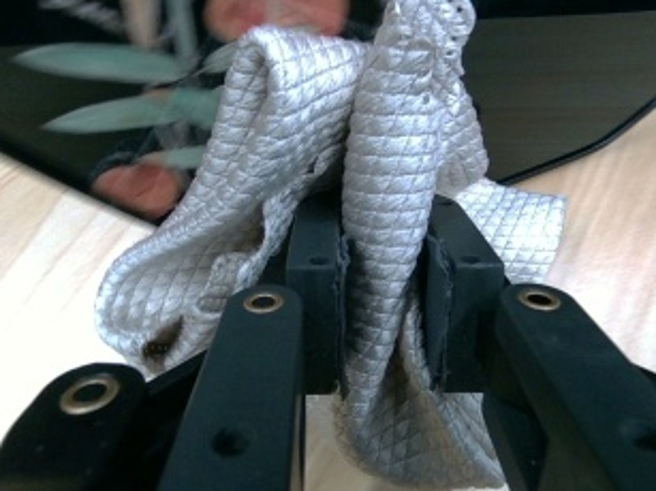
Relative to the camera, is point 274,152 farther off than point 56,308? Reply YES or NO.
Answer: NO.
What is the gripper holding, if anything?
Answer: A silvery-grey cloth
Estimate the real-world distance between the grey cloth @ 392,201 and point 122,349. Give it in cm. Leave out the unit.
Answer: 6.6
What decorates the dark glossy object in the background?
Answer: It has a design of green leaves and reddish-orange flower-like shapes.
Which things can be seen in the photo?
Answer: A black gripper, a silvery-grey cloth, a dark glossy object with a leaf and flower design, and a light wooden surface.
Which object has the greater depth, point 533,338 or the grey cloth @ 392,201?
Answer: grey cloth @ 392,201
